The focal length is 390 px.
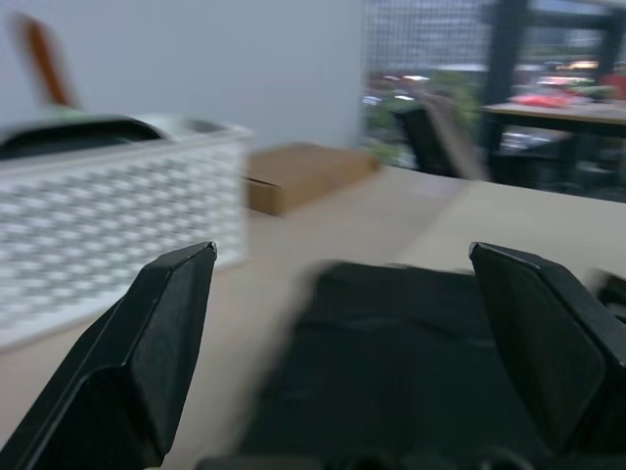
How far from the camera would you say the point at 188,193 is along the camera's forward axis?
327 millimetres

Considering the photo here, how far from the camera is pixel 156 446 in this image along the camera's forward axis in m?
0.07

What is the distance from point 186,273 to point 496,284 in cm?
7.2

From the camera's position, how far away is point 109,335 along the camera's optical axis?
0.06m

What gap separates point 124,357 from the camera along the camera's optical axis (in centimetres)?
5.8

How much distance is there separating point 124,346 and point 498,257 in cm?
8.1

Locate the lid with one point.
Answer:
[83, 135]

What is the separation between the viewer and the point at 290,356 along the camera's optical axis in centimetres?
24.6

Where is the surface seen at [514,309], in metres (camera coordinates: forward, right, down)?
(0.083, 0.044, 0.016)

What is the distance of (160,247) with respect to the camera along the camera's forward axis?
0.32 m

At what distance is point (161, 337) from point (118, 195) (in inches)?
10.18

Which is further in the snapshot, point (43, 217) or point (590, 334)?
point (43, 217)

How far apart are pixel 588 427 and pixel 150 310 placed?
76 mm

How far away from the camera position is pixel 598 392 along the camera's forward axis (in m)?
0.06

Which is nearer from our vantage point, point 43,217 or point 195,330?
point 195,330

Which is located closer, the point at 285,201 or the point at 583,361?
the point at 583,361

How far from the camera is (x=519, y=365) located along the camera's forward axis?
81 mm

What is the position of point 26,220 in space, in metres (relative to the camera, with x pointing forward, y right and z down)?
(0.257, -0.194, -0.012)
